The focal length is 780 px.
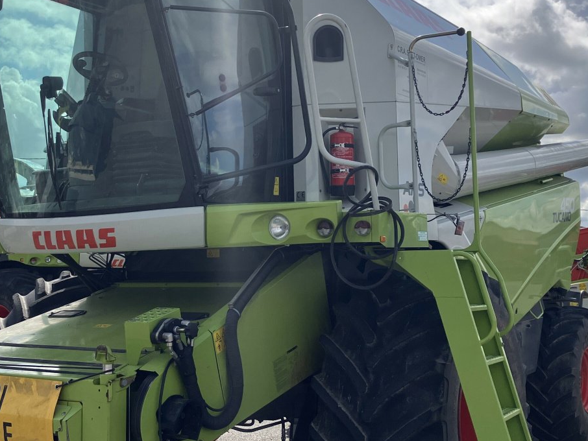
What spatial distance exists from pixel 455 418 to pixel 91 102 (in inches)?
99.1

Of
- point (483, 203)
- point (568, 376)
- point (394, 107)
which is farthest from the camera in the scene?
point (568, 376)

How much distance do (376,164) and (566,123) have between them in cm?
419

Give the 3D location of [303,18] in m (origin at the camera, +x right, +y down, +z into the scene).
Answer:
(0.06, -1.20, 4.59)

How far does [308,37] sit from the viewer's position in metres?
4.23

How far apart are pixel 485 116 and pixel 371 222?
88.9 inches

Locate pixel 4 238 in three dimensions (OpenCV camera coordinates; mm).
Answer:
(-1678, 102, 4519)

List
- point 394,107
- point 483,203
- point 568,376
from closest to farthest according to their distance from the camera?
point 394,107
point 483,203
point 568,376

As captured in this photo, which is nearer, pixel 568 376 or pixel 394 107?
pixel 394 107

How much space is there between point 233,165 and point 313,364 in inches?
49.1

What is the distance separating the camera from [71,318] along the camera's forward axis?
449 centimetres

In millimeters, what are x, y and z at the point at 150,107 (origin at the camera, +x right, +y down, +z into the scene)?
(-744, -586, 4043)

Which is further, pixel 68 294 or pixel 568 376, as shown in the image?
pixel 568 376

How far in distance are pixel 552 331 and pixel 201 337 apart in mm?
4162

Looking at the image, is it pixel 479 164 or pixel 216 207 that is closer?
pixel 216 207

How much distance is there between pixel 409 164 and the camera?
178 inches

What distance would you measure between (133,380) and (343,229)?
1.30 meters

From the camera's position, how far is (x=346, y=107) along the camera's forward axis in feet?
14.7

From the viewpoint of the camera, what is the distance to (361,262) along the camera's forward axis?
14.5 feet

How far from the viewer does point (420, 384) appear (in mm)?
3915

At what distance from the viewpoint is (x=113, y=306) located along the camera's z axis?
15.2 feet

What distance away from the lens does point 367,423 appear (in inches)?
154

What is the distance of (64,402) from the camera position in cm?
330
